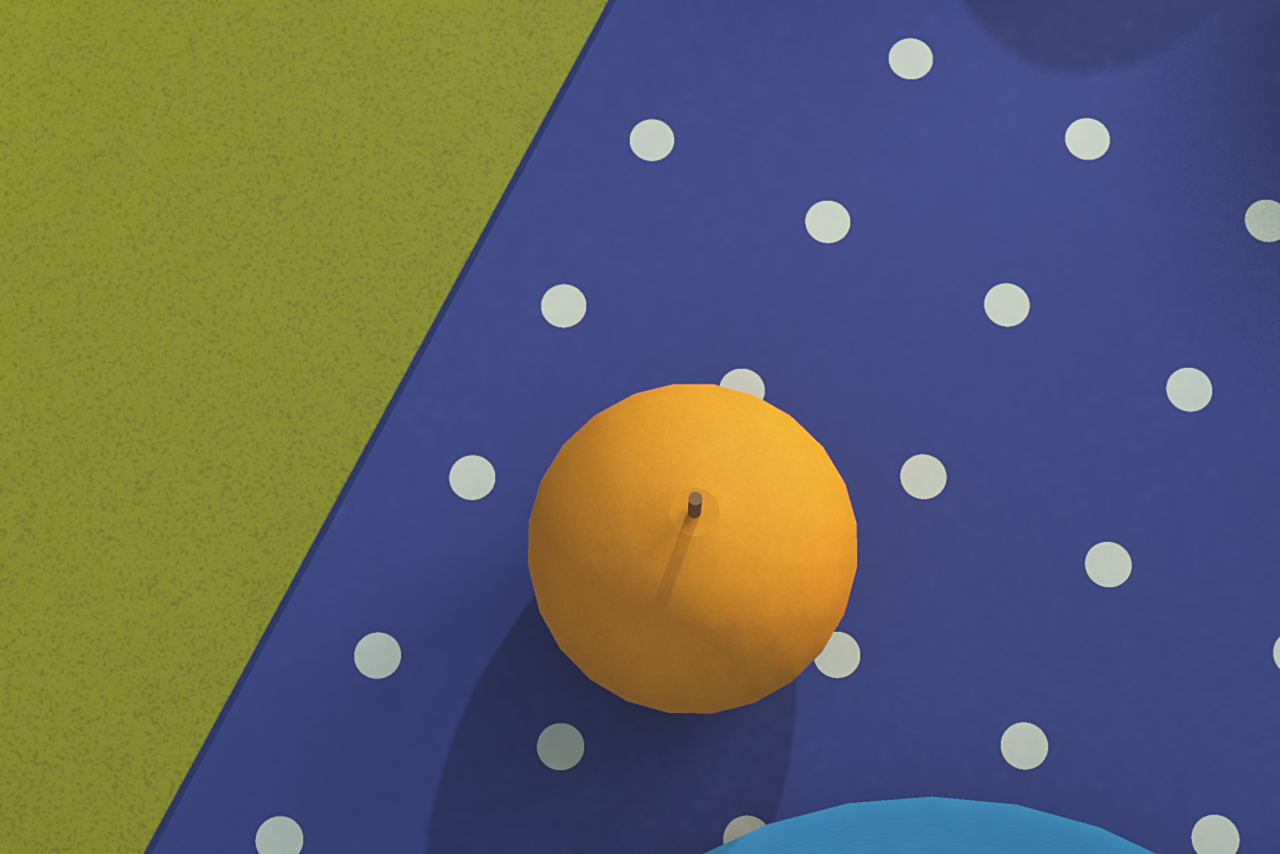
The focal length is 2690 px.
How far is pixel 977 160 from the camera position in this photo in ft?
1.887

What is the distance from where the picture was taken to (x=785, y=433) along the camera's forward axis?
508 mm

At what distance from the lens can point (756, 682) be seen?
50.6 centimetres

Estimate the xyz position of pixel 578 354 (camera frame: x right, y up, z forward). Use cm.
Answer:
(-1.3, 1.5, 56.4)

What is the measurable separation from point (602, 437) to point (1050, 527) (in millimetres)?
104

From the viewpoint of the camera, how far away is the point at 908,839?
1.708 ft

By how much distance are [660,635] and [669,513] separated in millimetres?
23

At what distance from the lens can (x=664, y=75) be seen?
0.581 meters

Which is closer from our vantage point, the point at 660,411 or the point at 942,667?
the point at 660,411

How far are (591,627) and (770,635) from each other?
33 millimetres

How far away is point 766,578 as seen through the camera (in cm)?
49.5

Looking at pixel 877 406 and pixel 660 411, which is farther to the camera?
pixel 877 406

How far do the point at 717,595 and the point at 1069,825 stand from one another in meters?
0.087

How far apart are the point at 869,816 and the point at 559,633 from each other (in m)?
0.070

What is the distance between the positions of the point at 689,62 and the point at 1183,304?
117 millimetres

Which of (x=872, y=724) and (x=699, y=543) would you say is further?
(x=872, y=724)

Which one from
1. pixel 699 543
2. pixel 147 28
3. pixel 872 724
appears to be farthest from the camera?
pixel 147 28

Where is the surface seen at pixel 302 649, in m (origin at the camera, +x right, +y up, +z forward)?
(-0.069, -0.045, 0.547)

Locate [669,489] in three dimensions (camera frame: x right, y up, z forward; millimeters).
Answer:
(5, -11, 496)

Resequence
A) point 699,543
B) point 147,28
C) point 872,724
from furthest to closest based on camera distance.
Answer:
point 147,28 → point 872,724 → point 699,543

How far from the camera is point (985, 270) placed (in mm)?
569

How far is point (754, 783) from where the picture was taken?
54.0cm

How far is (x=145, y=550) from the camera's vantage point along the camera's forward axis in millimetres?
1439
